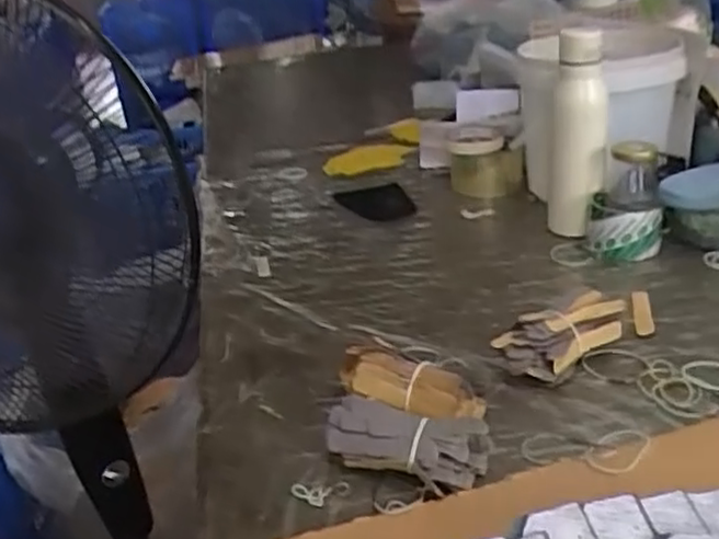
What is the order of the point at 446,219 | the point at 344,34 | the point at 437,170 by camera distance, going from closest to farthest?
the point at 446,219
the point at 437,170
the point at 344,34

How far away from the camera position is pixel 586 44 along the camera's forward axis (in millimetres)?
813

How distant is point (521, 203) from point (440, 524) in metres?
0.614

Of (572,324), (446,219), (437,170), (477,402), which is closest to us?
(477,402)

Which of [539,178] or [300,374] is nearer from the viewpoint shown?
[300,374]

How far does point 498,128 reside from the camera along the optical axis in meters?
1.085

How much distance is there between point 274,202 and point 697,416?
2.308ft

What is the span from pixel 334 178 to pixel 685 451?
0.783 metres

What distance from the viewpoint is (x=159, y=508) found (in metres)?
0.939

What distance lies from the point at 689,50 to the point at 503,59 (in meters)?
0.312

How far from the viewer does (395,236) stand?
0.973 m

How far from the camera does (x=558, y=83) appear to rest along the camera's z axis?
34.29 inches

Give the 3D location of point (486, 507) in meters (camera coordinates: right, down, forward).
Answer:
(0.088, 0.165, 0.525)

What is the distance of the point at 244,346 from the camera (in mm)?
763

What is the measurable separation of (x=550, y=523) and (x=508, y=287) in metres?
0.399

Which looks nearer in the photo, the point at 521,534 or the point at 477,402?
the point at 521,534

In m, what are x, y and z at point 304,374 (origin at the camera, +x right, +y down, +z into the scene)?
(-0.051, 0.097, 0.702)

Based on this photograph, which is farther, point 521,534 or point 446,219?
point 446,219

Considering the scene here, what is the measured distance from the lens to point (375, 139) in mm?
1380

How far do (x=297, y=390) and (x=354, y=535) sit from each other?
0.192 m

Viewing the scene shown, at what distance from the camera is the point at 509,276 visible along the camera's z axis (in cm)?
85.6

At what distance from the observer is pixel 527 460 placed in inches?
22.43

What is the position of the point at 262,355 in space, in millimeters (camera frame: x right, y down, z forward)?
(-95, 84, 741)
